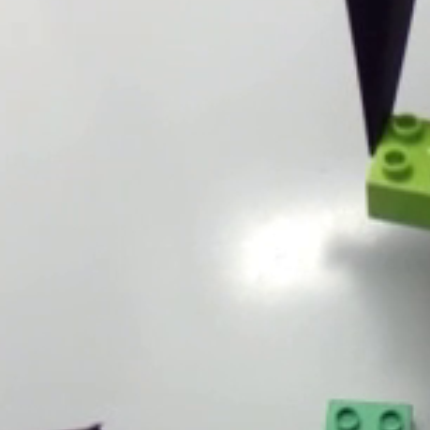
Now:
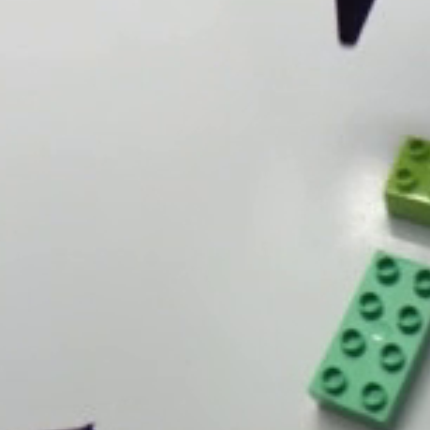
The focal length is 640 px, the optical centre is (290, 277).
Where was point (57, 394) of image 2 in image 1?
out of view
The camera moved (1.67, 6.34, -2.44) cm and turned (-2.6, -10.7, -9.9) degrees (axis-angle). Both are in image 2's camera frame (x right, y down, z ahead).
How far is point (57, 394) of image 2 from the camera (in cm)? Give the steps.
In image 1: out of view, so can't triangulate
Estimated depth ≈ 27.6 cm
